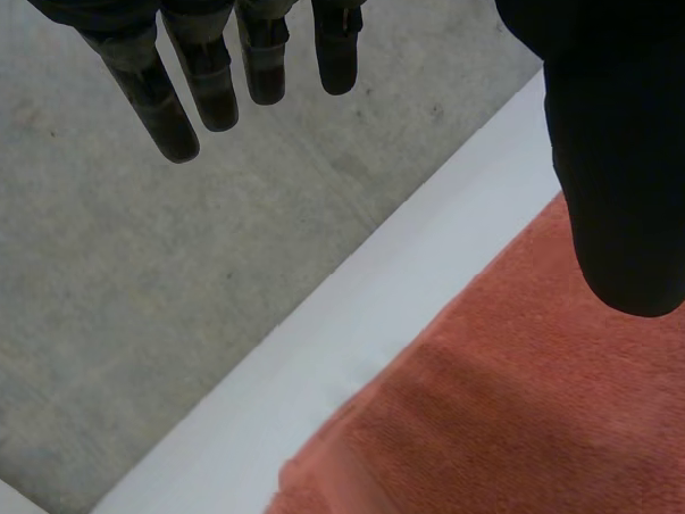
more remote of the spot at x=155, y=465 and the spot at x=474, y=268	The spot at x=155, y=465
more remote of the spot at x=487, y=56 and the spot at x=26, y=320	The spot at x=487, y=56
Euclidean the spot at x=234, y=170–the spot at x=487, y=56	48.0 cm
